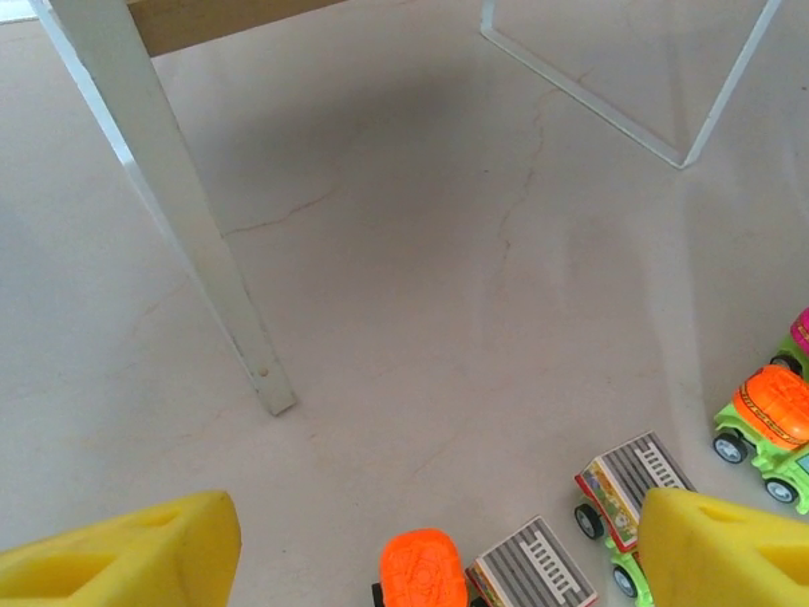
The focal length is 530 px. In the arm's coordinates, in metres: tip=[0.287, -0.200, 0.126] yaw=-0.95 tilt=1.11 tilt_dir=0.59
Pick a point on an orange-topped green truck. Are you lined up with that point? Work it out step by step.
Orange-topped green truck: at (421, 584)
Where the gripper would land if lowered vertically: (424, 598)
Offset right in the picture ~ -0.001 m
Offset up in the picture ~ 0.004 m
Picture right, in the arm's axes = (cos(yaw), sin(yaw)) = (cos(-0.95), sin(-0.95)) = (0.582, -0.813)
Picture up, in the arm's axes = (-sin(yaw), cos(yaw)) = (0.813, 0.582)
Move = offset right * picture right + offset up * picture up = -0.001 * (0.582, -0.813) + 0.004 * (0.813, 0.582) = (0.003, 0.003) m
Target = tip + move = (0.287, -0.200) + (0.003, 0.003) = (0.290, -0.197) m
Length of the move = sqrt(0.003**2 + 0.003**2) = 0.004 m
Lined up (within 0.02 m)? 0.004 < 0.02, so yes
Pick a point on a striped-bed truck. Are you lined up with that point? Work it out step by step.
Striped-bed truck: at (536, 576)
Where the gripper would land if lowered vertically: (424, 598)
Offset right in the picture ~ 0.034 m
Offset up in the picture ~ 0.006 m
Picture right, in the arm's axes = (cos(yaw), sin(yaw)) = (cos(-0.95), sin(-0.95)) = (0.582, -0.813)
Picture up, in the arm's axes = (-sin(yaw), cos(yaw)) = (0.813, 0.582)
Move = offset right * picture right + offset up * picture up = 0.034 * (0.582, -0.813) + 0.006 * (0.813, 0.582) = (0.025, -0.024) m
Target = tip + move = (0.287, -0.200) + (0.025, -0.024) = (0.312, -0.224) m
Length of the move = sqrt(0.025**2 + (-0.024)**2) = 0.035 m
Lined up (within 0.02 m)? 0.035 >= 0.02, so no
